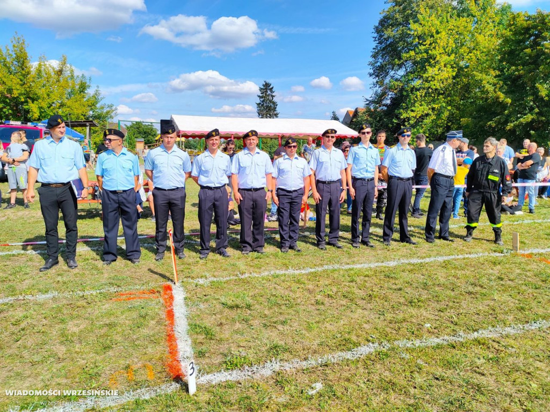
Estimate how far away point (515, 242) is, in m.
6.23
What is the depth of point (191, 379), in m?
2.65
